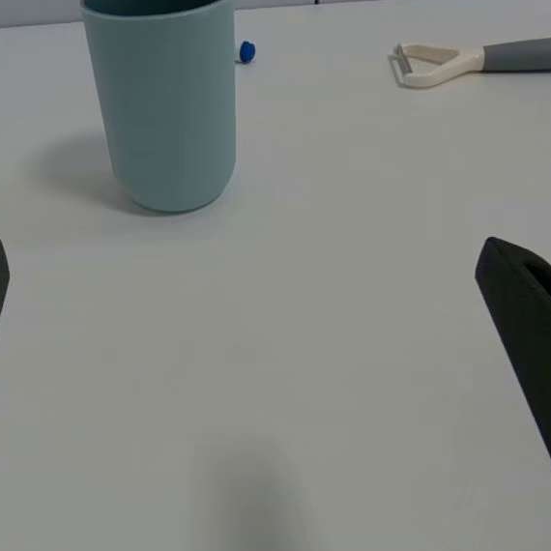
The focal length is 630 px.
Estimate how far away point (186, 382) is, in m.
0.247
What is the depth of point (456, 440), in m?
0.217
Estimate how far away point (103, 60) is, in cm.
28.5
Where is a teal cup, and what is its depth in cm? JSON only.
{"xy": [158, 18], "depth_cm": 26.2}
